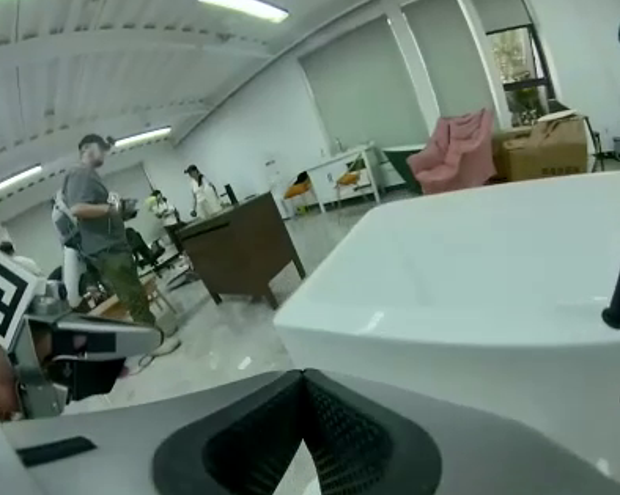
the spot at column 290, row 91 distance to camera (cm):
369
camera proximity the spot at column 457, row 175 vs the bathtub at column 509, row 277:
bathtub at column 509, row 277
